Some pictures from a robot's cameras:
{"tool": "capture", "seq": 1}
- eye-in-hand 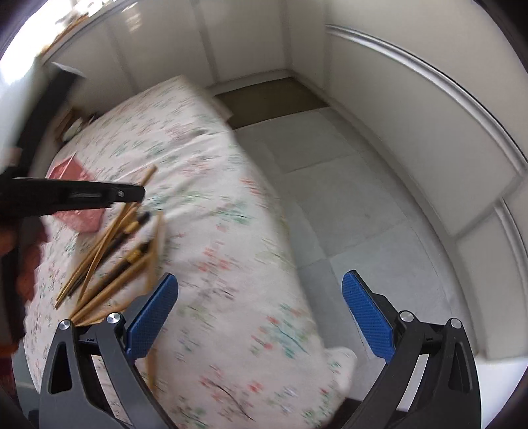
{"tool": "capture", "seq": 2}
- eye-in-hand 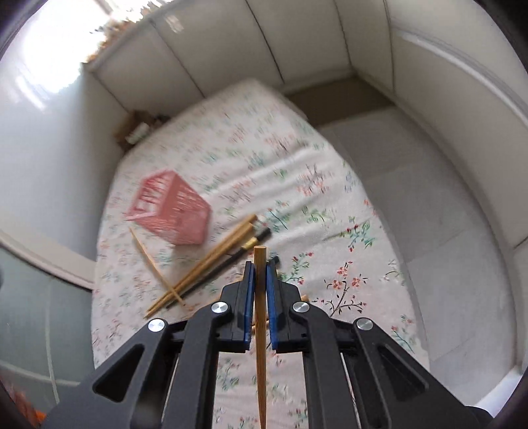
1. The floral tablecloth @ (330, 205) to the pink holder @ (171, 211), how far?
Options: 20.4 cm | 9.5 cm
20.4 cm
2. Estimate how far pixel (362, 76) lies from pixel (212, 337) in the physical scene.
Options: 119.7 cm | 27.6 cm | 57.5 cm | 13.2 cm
119.7 cm
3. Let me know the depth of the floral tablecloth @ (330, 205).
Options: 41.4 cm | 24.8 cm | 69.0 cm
24.8 cm
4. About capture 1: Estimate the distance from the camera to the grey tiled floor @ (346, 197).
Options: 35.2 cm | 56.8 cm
56.8 cm
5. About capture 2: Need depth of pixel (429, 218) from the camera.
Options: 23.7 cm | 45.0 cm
45.0 cm
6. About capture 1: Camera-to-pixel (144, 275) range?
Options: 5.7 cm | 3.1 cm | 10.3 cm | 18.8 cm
18.8 cm
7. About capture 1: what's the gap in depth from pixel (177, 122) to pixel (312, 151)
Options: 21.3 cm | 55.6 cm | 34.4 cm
34.4 cm
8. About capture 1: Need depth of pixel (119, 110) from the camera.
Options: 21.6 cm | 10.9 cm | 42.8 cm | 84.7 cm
42.8 cm
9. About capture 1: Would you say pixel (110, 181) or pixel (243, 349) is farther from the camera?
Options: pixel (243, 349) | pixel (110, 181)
pixel (110, 181)
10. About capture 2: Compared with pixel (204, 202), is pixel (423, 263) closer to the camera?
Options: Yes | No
No
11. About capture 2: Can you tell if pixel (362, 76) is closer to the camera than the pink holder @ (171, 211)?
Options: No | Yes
No
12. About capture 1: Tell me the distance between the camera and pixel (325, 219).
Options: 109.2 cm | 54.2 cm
54.2 cm
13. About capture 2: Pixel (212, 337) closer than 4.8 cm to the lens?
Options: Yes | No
No
